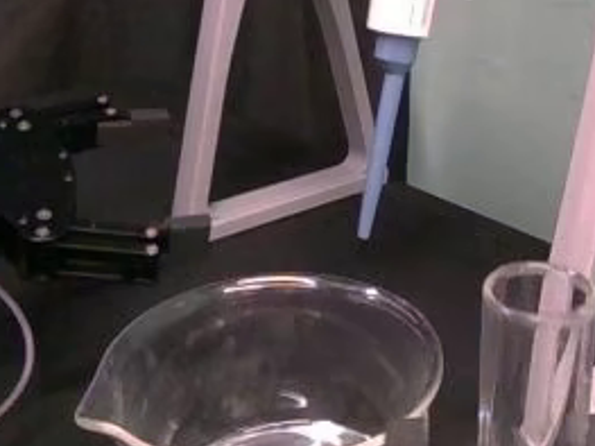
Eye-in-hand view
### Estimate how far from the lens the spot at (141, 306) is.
52.0 centimetres

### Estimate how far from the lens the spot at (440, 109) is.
105.7 centimetres

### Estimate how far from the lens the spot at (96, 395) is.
25.4 centimetres

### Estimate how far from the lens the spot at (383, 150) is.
42.5 centimetres

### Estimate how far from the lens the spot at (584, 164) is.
34.1 centimetres

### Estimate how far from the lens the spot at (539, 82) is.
92.2 centimetres

